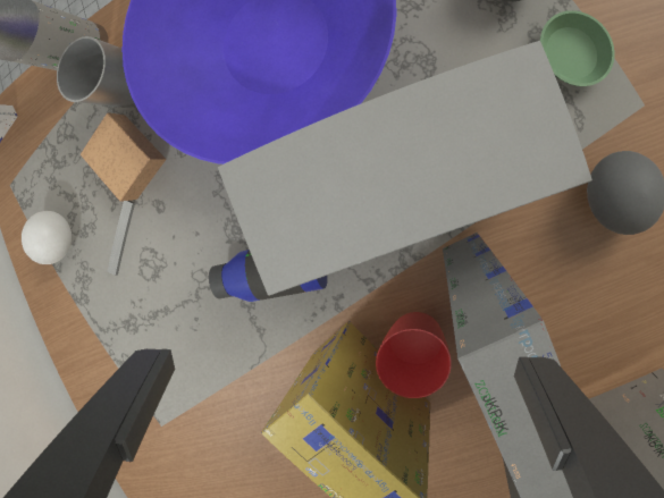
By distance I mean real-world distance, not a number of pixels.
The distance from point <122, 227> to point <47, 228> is 8.1 cm.
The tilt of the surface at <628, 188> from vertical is 67 degrees.
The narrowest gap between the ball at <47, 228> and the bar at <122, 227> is 4.9 cm.
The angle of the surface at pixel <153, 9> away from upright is 38 degrees.
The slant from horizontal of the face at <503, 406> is 0 degrees.
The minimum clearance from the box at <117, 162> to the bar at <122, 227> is 0.5 cm.
